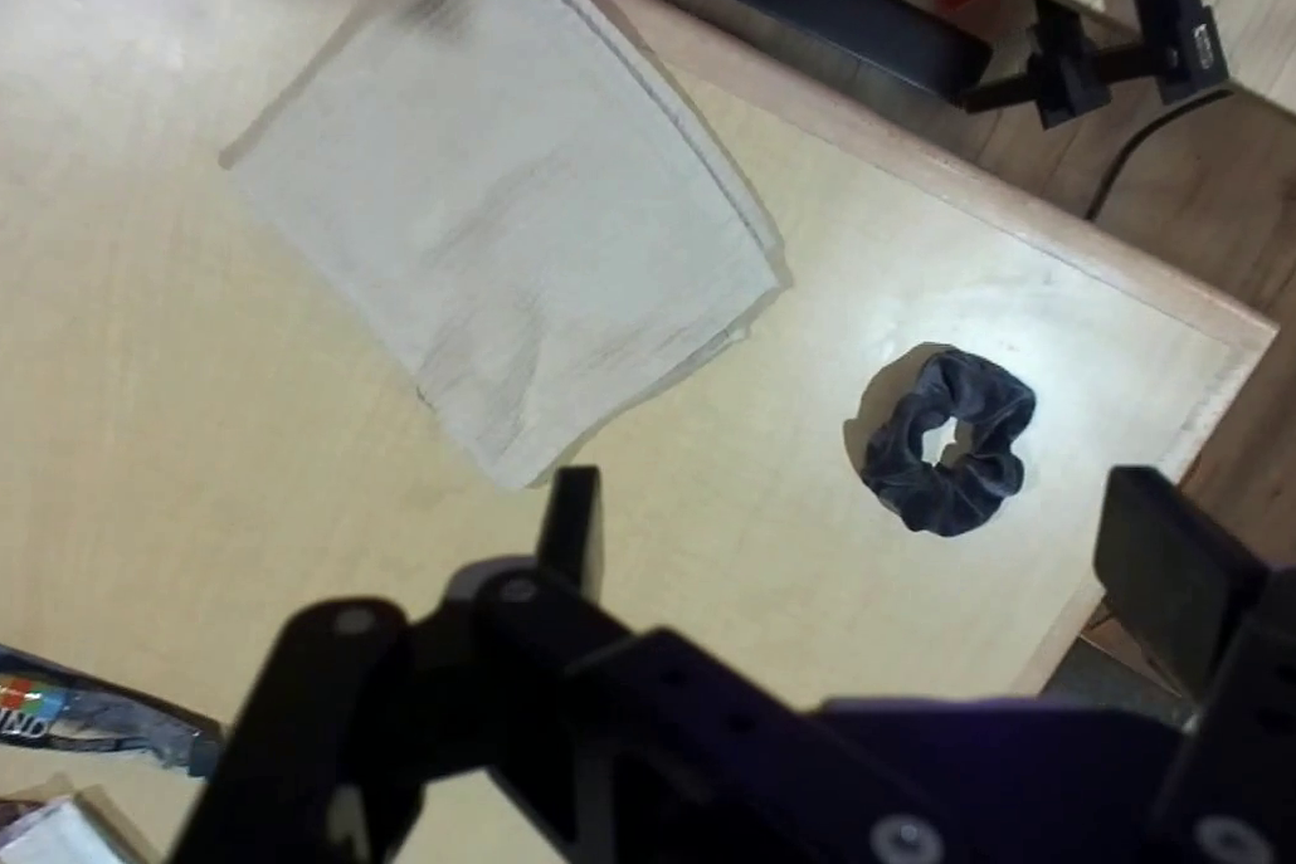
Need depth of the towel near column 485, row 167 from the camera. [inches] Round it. 18 inches
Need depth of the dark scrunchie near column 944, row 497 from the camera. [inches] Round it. 20 inches
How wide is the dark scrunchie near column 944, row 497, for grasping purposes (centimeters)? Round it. 8 centimeters
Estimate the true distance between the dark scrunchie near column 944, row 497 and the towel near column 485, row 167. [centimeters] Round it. 29 centimeters
